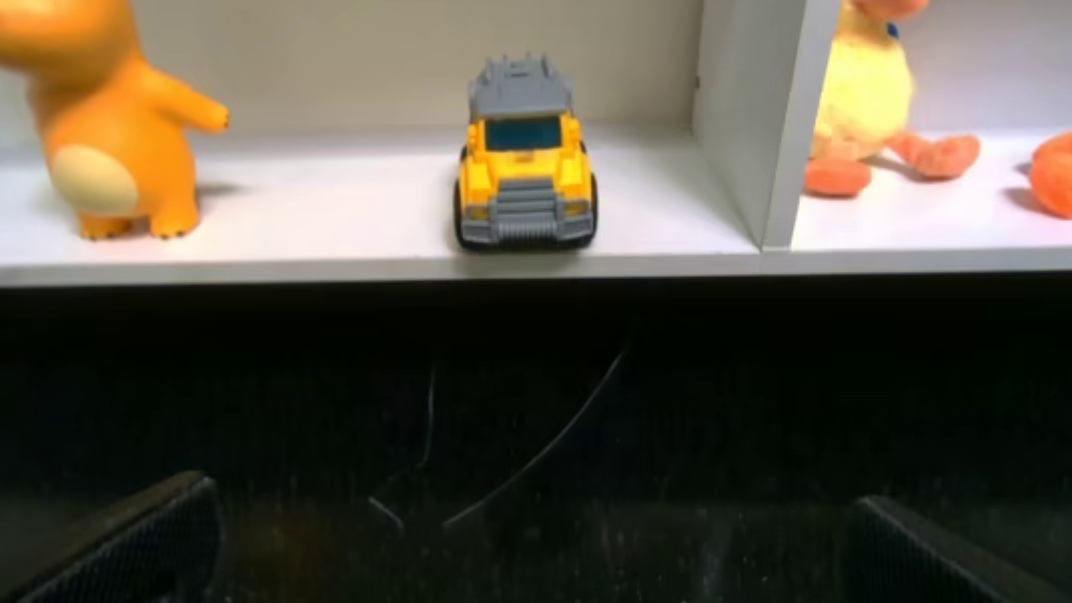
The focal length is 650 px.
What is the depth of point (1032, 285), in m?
0.420
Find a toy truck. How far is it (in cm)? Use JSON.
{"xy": [525, 201], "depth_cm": 26.6}
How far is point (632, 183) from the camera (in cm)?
35.6
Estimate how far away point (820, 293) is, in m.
0.425
